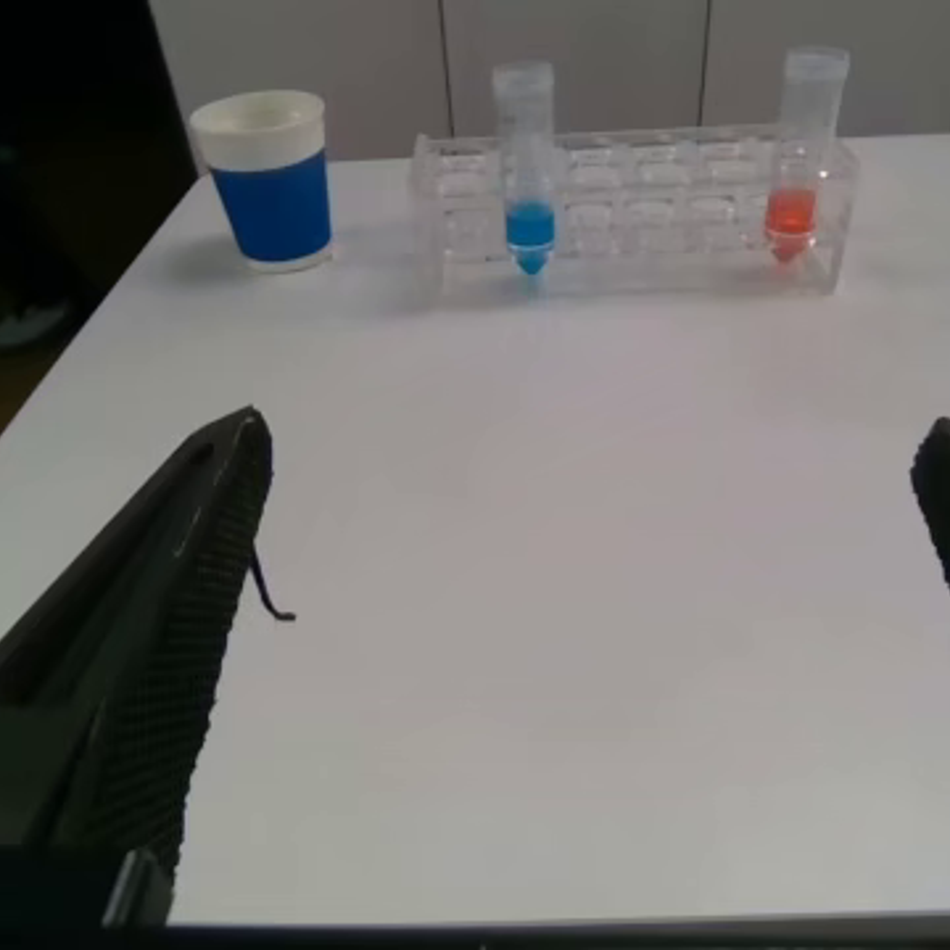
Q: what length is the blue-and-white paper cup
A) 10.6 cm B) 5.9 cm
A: A
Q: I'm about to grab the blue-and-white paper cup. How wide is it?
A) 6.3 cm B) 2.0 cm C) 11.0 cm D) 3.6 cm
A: A
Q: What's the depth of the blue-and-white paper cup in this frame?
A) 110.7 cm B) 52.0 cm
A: B
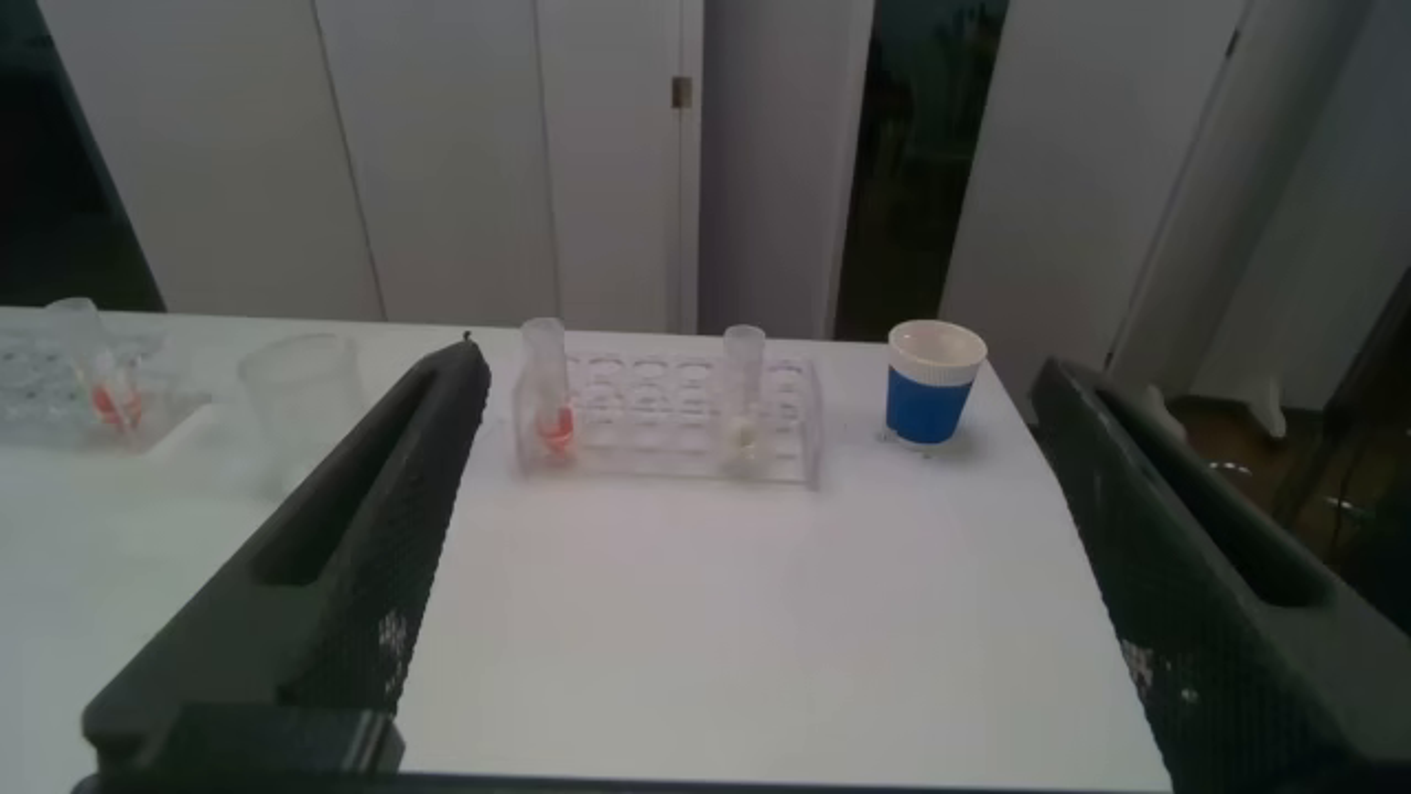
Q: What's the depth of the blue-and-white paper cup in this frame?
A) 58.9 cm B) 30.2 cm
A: A
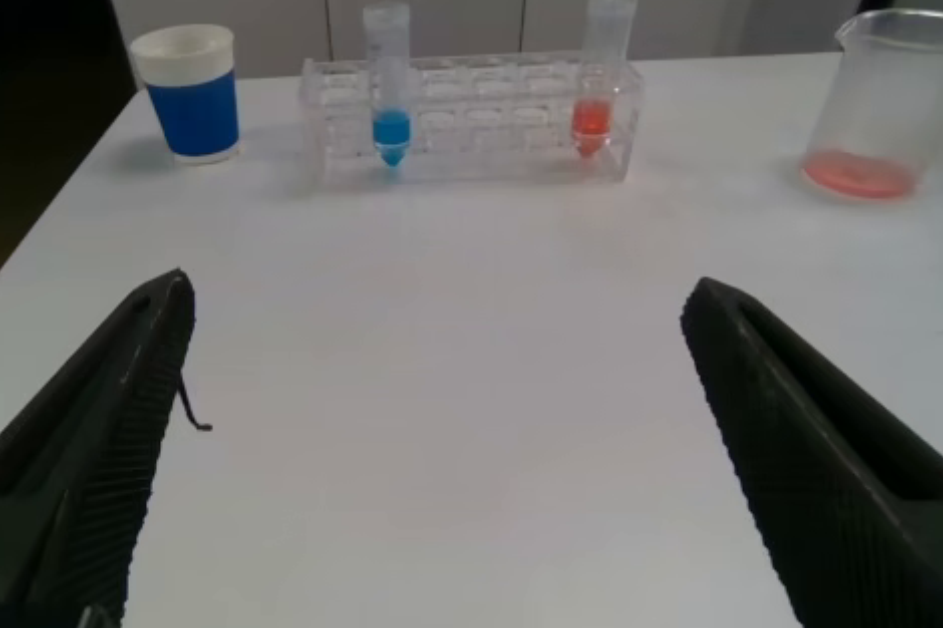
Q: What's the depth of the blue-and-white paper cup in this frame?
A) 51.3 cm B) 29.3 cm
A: A
